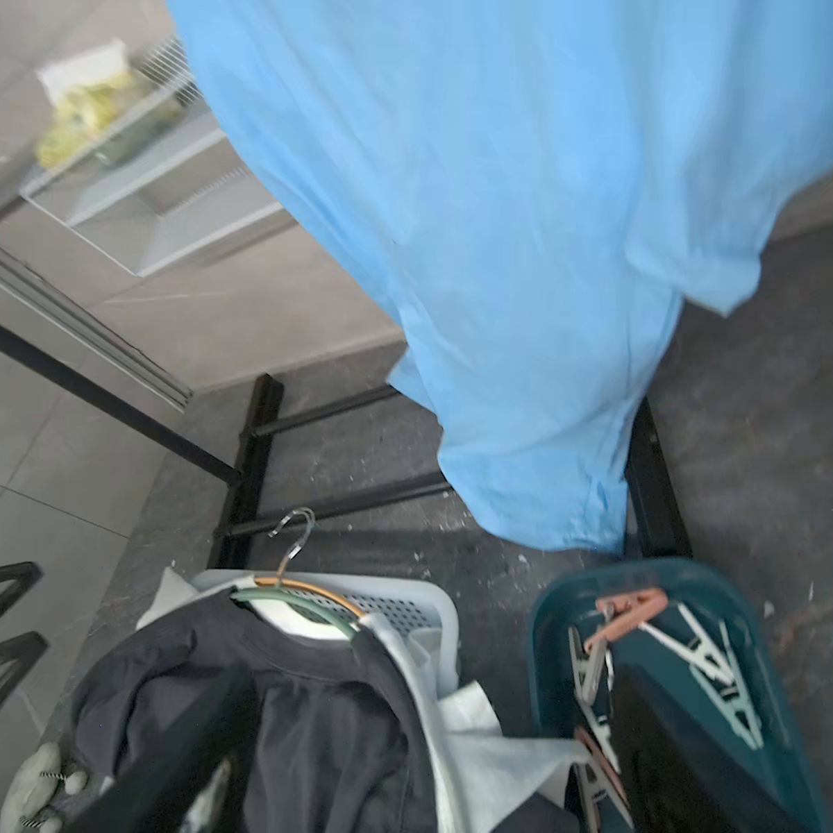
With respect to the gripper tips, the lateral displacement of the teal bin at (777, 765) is 22.9 centimetres right.
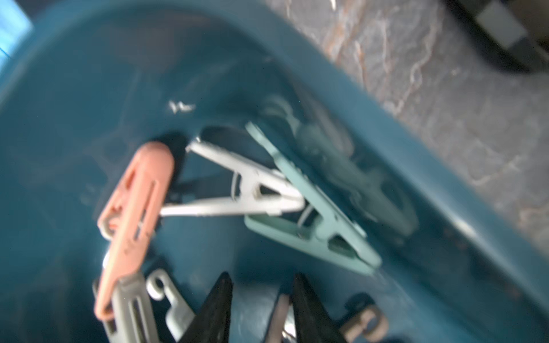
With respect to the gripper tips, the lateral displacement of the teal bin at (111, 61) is 4.1 centimetres left.
